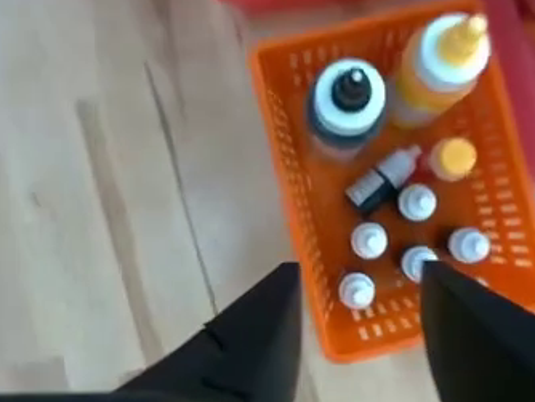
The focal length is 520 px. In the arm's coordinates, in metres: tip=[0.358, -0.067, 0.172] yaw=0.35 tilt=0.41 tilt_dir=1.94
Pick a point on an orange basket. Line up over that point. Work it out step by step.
Orange basket: at (502, 258)
Spot straight below the gripper: (342, 251)
Offset right in the picture ≈ 0.083 m
Offset up in the picture ≈ -0.003 m
Picture right, in the arm's axes = (cos(yaw), sin(yaw)) = (cos(0.35), sin(0.35)) = (0.939, 0.343)
Picture up, in the arm's axes = (-sin(yaw), cos(yaw)) = (-0.343, 0.939)
Move = offset right × picture right + offset up × picture up = 0.083 × (0.939, 0.343) + (-0.003) × (-0.343, 0.939) = (0.079, 0.026) m
Goal = tip + move = (0.358, -0.067) + (0.079, 0.026) = (0.437, -0.041) m
Distance to move = √(0.079² + 0.026²) = 0.083 m
Lined up before the move (within 0.02 m)? 0.083 ≥ 0.02, so no
